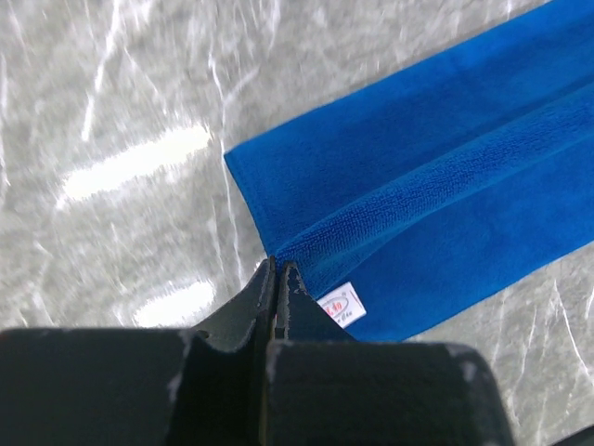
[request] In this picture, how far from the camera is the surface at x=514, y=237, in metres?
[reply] approximately 0.261 m
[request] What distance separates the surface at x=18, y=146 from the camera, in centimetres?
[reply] approximately 20.3 cm
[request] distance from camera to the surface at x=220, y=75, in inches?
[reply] approximately 8.4 in
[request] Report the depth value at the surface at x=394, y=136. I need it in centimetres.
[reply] approximately 23.2 cm
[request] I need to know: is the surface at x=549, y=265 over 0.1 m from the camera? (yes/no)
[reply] yes
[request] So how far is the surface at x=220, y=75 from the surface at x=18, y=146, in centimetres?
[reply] approximately 12.1 cm
